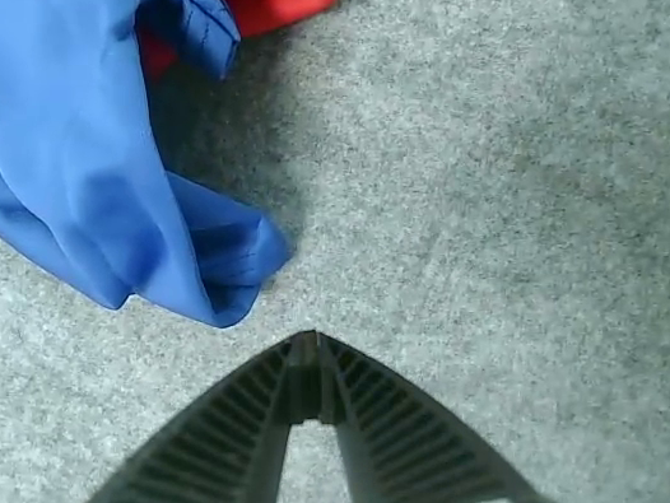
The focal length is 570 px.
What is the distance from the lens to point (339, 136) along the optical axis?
10.15 inches

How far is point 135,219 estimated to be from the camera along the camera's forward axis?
0.683 feet

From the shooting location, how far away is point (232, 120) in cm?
26.3

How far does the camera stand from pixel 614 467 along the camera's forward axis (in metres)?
0.256

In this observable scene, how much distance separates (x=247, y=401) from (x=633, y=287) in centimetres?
20.4

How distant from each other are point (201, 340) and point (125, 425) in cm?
5.7

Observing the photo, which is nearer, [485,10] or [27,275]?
[485,10]

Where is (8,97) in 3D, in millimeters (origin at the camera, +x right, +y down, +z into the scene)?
(-129, -61, 231)

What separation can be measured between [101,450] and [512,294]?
20.9 cm

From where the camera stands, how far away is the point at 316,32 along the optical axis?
0.836ft

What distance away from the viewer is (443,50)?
0.249 metres

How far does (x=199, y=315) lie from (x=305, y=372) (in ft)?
0.396

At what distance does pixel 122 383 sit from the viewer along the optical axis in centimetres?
28.0

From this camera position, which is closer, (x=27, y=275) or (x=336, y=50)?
(x=336, y=50)

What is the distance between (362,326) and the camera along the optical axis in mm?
263

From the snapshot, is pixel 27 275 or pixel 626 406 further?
pixel 27 275

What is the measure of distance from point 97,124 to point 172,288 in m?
0.074

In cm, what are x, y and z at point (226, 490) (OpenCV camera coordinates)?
(-1.6, 3.5, 8.5)

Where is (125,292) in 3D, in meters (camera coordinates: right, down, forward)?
(-0.088, 0.017, 0.245)

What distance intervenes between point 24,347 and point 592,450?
10.65 inches

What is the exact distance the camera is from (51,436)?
286 millimetres
